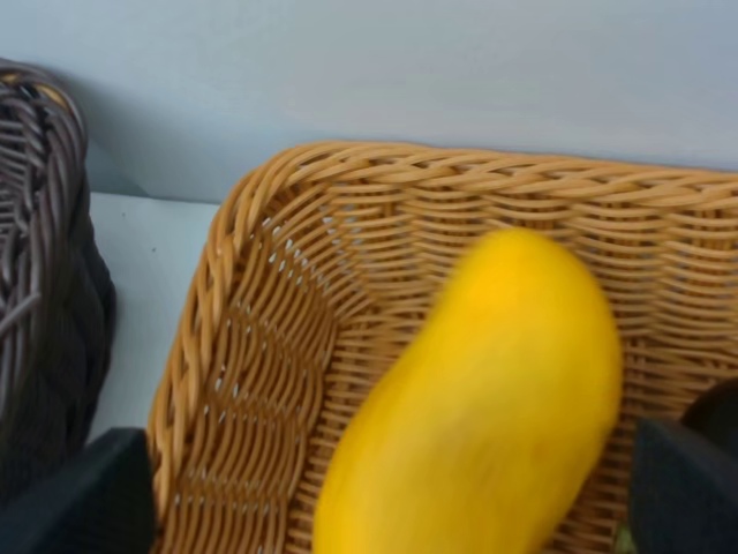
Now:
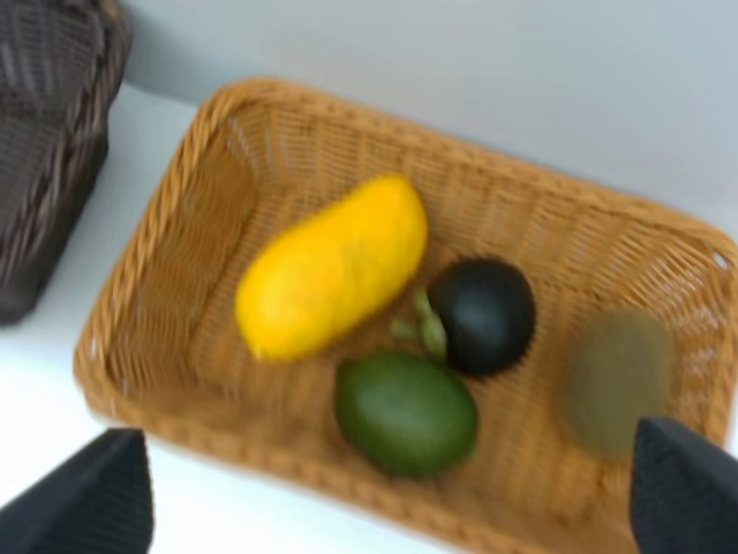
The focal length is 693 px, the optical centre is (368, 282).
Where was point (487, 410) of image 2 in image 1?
out of view
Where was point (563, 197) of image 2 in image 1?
out of view
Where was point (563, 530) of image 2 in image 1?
out of view
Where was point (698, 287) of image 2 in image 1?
out of view
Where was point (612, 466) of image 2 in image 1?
on the gripper
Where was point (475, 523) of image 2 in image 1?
out of view
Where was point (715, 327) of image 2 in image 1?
out of view
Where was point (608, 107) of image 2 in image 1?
out of view
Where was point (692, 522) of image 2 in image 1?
on the gripper
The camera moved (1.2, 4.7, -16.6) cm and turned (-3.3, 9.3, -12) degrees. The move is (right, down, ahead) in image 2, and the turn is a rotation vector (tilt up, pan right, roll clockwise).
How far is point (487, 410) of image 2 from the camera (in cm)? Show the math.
In image 1: out of view, so can't triangulate
Depth by eye: about 40.5 cm
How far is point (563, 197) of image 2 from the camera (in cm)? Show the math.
In image 1: out of view, so can't triangulate
Depth by eye: about 40.0 cm
